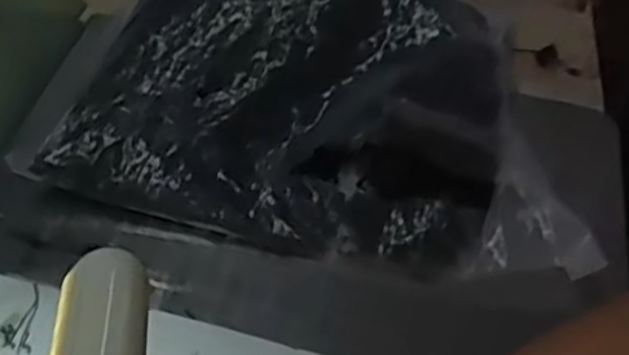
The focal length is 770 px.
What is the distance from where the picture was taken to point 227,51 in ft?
1.716

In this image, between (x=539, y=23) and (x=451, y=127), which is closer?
(x=451, y=127)

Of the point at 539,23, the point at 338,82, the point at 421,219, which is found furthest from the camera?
the point at 539,23

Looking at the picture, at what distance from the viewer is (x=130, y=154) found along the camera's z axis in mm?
464

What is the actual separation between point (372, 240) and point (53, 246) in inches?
7.82

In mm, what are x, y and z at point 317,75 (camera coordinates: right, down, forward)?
(2, -68, 531)

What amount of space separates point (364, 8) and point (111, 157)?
0.226 metres

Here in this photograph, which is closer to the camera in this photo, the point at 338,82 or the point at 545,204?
the point at 545,204

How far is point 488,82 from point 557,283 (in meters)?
0.168

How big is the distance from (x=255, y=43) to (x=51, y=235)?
0.608ft

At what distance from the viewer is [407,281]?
18.36 inches

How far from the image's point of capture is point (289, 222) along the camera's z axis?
18.15 inches

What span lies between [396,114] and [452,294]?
11.5 cm

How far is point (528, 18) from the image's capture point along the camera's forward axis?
0.697 meters

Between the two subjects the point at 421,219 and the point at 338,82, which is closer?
the point at 421,219

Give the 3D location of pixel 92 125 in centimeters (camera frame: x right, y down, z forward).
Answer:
(-13.6, -3.2, 47.0)

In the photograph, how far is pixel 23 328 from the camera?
0.414 m

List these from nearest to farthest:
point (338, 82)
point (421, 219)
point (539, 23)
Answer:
point (421, 219) → point (338, 82) → point (539, 23)

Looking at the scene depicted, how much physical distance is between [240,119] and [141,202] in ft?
0.266

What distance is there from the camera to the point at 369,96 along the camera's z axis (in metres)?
0.499

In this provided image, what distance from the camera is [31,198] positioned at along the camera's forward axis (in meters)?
0.467

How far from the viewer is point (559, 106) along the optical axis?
585mm

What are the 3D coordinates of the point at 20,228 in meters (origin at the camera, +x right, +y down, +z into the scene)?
(-0.183, 0.032, 0.474)
